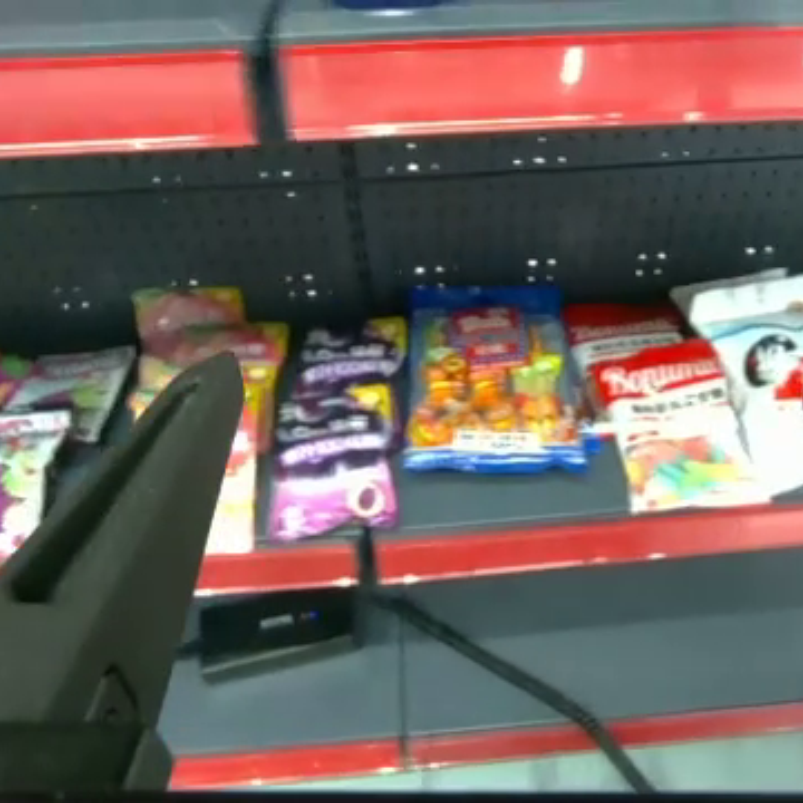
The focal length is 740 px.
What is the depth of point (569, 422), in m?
0.664
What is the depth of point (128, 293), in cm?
76.3
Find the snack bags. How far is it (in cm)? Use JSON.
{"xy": [476, 382], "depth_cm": 68.9}
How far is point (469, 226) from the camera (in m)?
0.737
